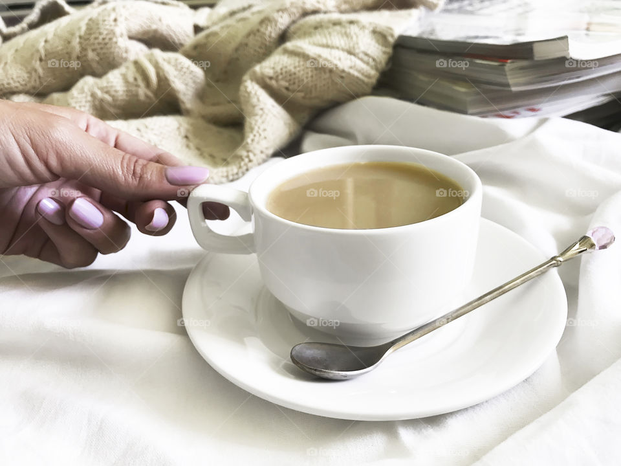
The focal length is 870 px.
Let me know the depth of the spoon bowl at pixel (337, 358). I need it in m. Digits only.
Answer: 0.319
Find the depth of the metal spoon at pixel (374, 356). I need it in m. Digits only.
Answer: 0.321
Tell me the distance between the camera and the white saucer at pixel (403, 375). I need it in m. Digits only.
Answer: 0.317
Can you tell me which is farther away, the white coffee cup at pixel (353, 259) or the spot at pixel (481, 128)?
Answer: spot at pixel (481, 128)
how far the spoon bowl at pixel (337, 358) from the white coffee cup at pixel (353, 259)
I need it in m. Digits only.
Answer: 0.037
